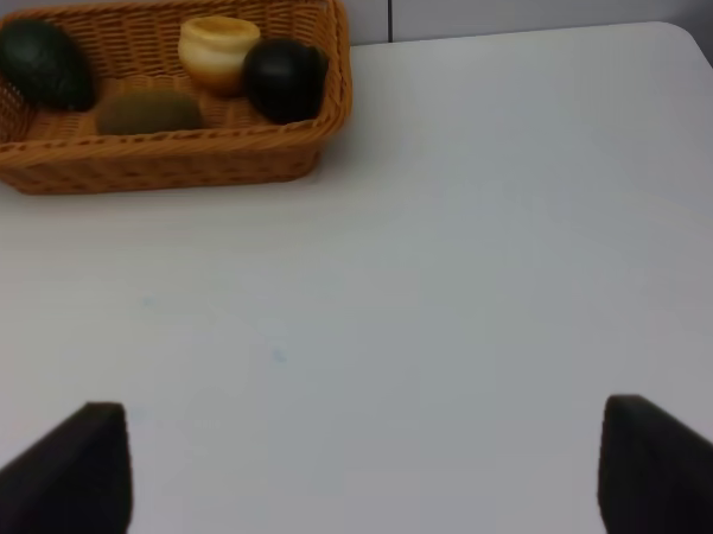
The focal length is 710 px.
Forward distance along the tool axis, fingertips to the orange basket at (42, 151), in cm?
38.1 cm.
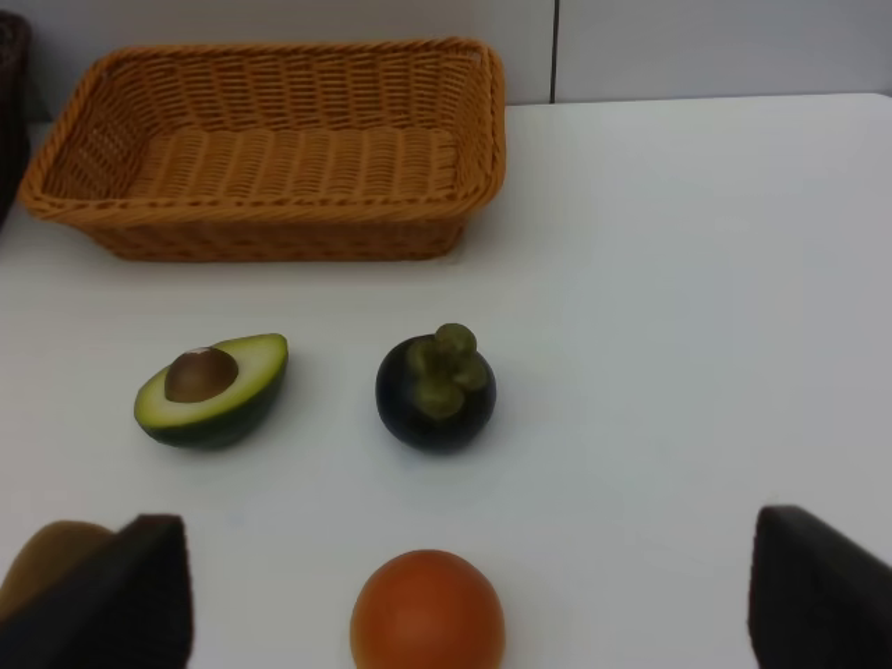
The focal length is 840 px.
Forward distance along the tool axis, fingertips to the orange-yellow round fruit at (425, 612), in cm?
16.7 cm.
